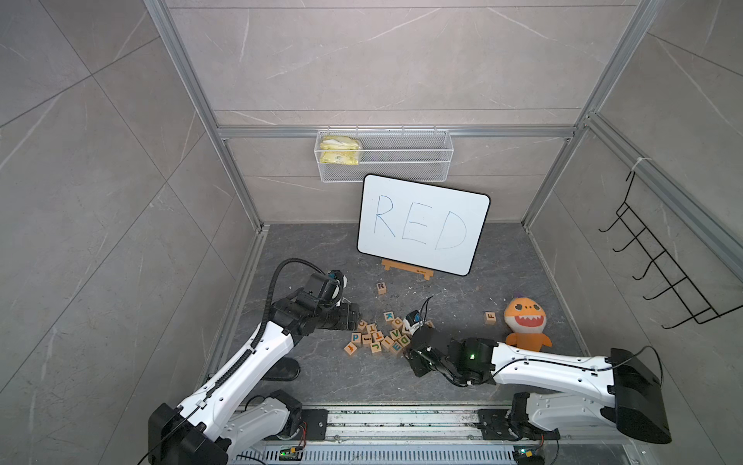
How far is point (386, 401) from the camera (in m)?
0.799
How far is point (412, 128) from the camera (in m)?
0.920
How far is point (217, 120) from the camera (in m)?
0.925
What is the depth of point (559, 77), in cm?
83.2
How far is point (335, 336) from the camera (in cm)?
91.5
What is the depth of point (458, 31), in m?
0.740
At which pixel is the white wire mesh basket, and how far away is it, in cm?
(346, 155), 88.8 cm
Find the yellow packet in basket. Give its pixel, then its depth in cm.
(340, 150), 88.8 cm
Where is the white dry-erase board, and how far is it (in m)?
(404, 221), 0.981 m
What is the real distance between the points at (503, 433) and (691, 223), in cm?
64.4
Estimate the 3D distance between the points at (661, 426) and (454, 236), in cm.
63.7
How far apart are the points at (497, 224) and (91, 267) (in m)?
1.292
